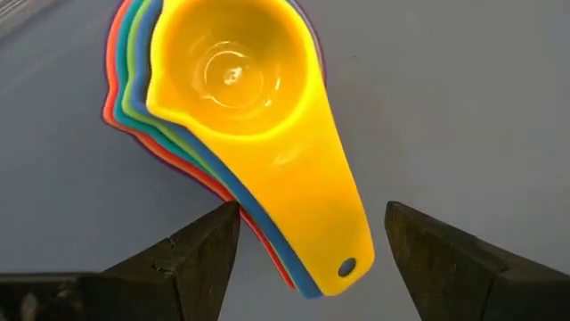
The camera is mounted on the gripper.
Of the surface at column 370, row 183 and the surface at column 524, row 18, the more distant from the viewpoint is the surface at column 524, row 18.
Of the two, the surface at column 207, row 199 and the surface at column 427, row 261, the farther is the surface at column 207, row 199.
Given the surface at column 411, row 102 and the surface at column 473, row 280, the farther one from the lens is the surface at column 411, row 102.
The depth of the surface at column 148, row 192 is 15.1 centimeters.
